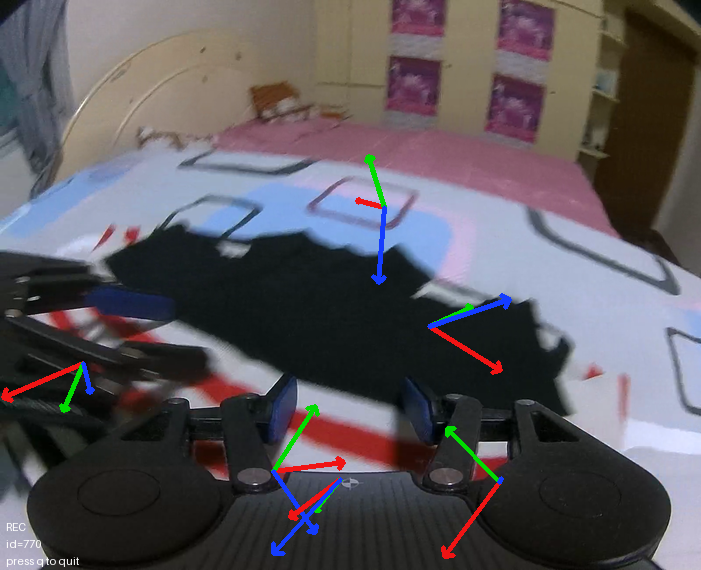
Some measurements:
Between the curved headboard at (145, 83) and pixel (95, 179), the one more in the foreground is pixel (95, 179).
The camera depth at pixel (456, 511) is 47mm.
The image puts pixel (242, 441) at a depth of 70mm.
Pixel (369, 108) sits 2218mm from the camera.
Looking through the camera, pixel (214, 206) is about 356mm away.
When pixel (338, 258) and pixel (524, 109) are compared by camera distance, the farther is pixel (524, 109).
